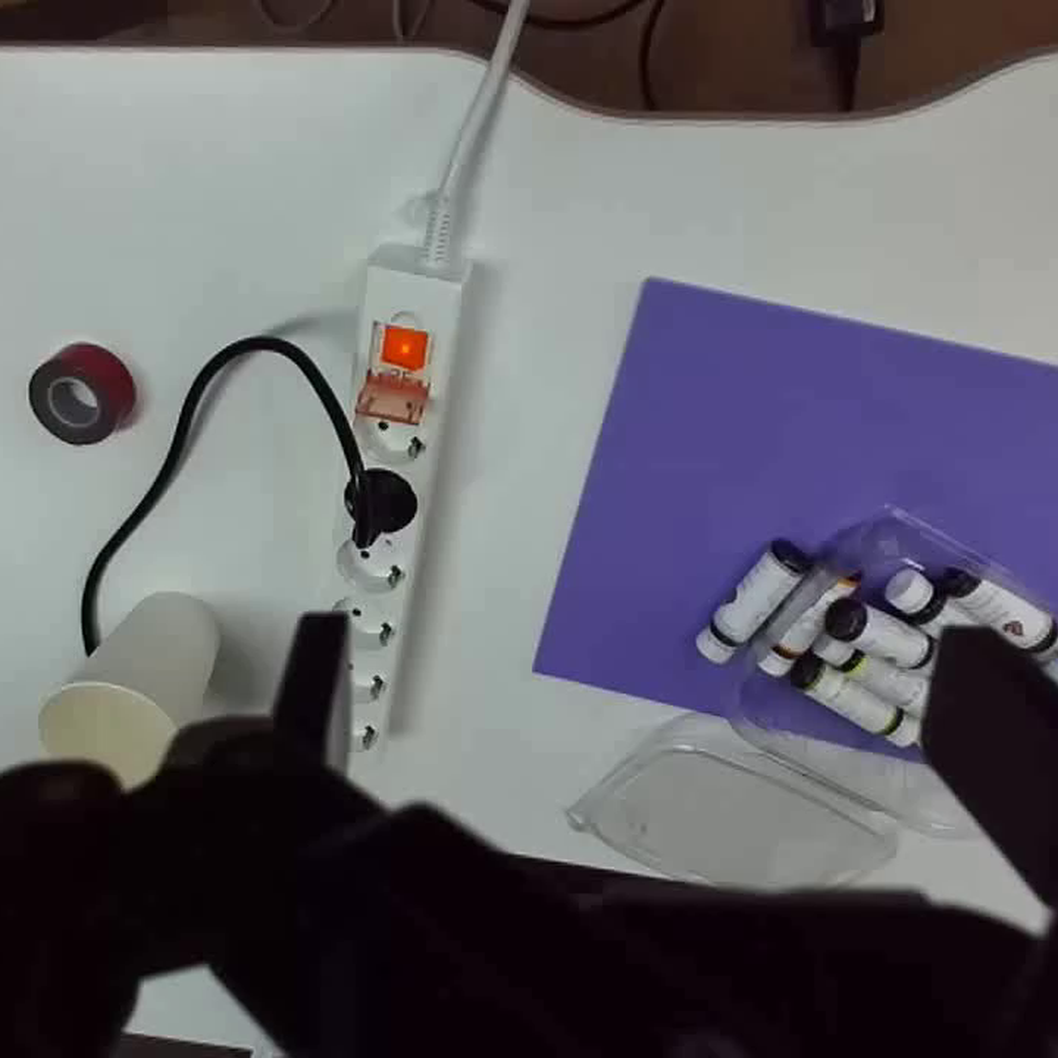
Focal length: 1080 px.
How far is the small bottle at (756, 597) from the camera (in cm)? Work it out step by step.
Real size: about 8.3 cm
Edges: (707, 658), (798, 547)
Size in the image = sqrt((798 - 707)^2 + (658 - 547)^2) = 144 px
Distance = focal length * real size / size in the image = 1080 * 8.3 / 144 = 62.2 cm
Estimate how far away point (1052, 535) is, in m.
0.572
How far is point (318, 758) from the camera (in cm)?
11.9
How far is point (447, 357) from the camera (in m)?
0.530
